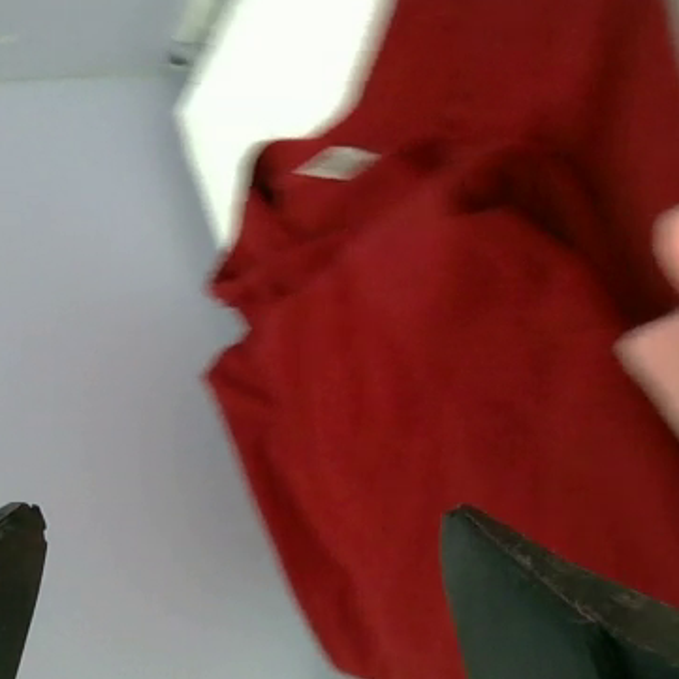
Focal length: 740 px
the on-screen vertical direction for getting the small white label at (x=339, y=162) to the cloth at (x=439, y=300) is down
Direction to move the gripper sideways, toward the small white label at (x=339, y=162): right.
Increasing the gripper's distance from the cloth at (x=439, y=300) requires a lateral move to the left.
